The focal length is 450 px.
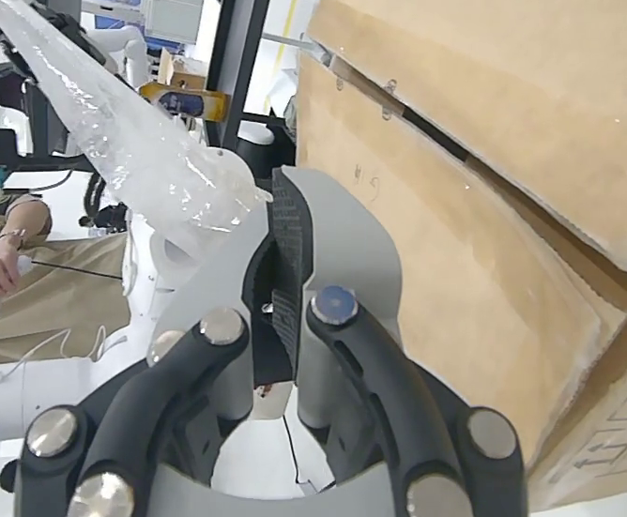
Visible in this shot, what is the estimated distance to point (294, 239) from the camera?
108 mm

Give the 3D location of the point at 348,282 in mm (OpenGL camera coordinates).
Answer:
(6, -7, -95)

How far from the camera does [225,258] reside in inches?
4.15

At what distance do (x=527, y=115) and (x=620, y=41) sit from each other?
36 millimetres

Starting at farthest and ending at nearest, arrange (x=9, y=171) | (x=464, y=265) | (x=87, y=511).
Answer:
(x=9, y=171)
(x=464, y=265)
(x=87, y=511)

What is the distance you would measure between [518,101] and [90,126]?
32.7 centimetres

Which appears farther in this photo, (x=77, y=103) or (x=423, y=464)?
(x=77, y=103)

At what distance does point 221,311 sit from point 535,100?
0.13 meters

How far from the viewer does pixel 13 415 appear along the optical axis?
545mm

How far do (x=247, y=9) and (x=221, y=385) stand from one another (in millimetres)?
805

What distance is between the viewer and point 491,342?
0.615ft

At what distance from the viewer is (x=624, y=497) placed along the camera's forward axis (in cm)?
31.2

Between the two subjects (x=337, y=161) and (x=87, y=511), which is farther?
(x=337, y=161)

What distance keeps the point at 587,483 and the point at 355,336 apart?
17.3 centimetres

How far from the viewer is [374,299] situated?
0.10 metres

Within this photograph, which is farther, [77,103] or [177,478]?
[77,103]

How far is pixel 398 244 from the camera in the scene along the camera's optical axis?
9.85 inches

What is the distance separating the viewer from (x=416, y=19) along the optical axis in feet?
0.72

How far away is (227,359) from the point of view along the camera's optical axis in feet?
0.27

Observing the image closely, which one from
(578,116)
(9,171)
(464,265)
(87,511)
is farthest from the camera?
(9,171)

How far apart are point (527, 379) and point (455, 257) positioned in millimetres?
56

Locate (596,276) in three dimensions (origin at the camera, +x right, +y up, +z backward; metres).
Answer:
(0.091, -0.008, -0.152)

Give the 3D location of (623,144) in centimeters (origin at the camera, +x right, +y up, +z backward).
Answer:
(8.8, 3.0, -12.7)
